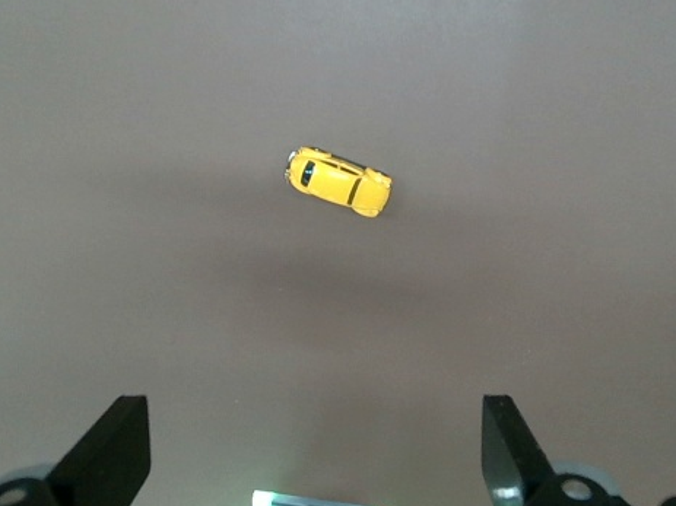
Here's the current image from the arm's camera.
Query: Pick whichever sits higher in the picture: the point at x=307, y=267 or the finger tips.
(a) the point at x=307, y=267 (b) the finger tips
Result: (a) the point at x=307, y=267
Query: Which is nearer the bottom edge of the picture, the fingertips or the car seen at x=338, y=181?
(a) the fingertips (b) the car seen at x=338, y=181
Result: (a) the fingertips
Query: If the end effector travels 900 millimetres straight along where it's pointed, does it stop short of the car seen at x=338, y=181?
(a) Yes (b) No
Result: (b) No
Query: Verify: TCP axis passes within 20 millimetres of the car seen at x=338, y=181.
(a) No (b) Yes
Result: (a) No
